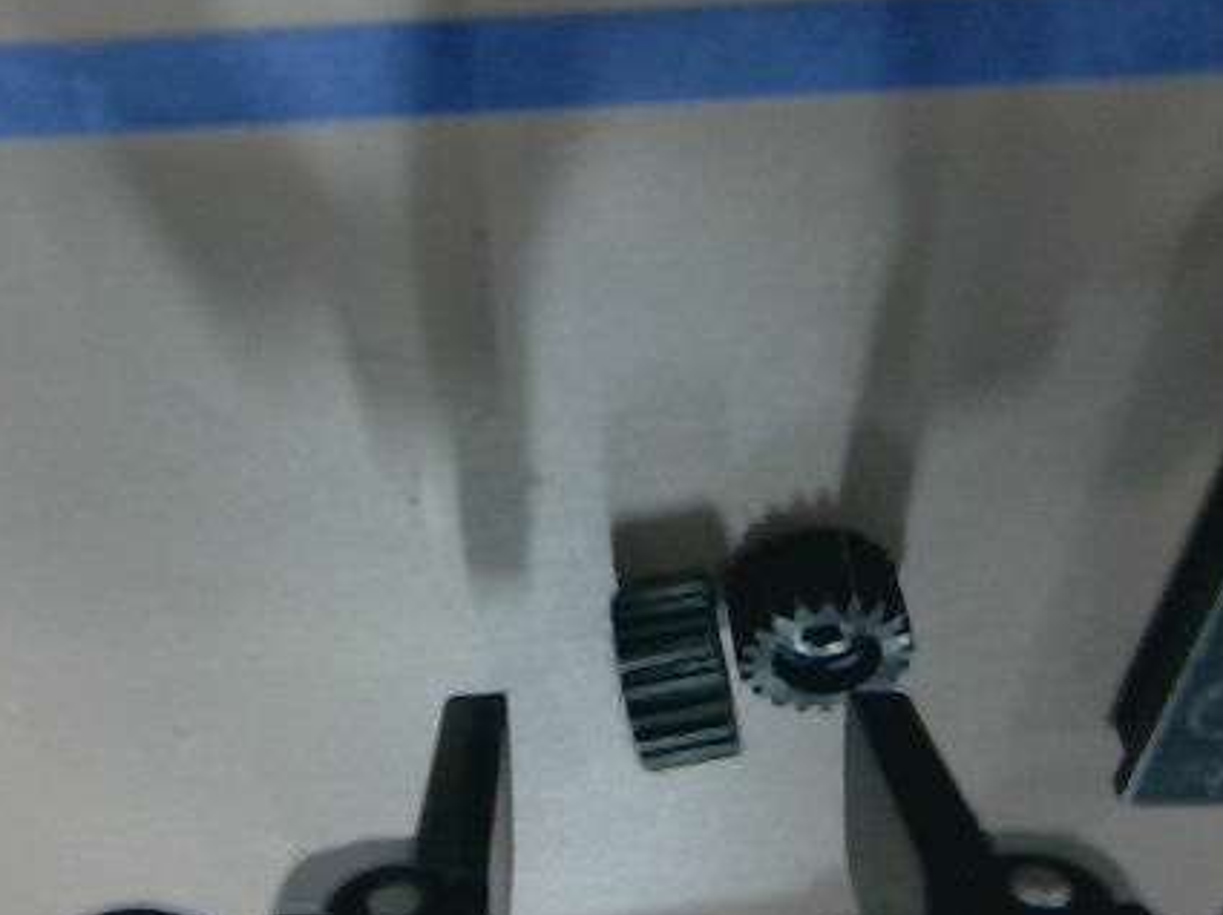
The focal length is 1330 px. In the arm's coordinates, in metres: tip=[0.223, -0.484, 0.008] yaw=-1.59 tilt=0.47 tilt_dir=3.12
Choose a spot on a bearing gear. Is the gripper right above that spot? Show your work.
Bearing gear: pixel (772, 643)
Going straight down, the gripper lands at: (672, 730)
Error right in the picture ≈ 0.012 m
Error up in the picture ≈ 0.014 m
Picture right, in the arm's axes = (cos(yaw), sin(yaw)) = (cos(-1.59), sin(-1.59)) = (-0.019, -1.000)
Picture up, in the arm's axes = (-sin(yaw), cos(yaw)) = (1.000, -0.019)
Move = error right · picture right + error up · picture up = 0.012 · (-0.019, -1.000) + 0.014 · (1.000, -0.019) = (0.014, -0.012) m
Goal = tip + move = (0.223, -0.484) + (0.014, -0.012) = (0.237, -0.496) m
Length of the move = √(0.014² + (-0.012)²) = 0.018 m
Lined up (within 0.02 m)? 0.018 < 0.02, so yes
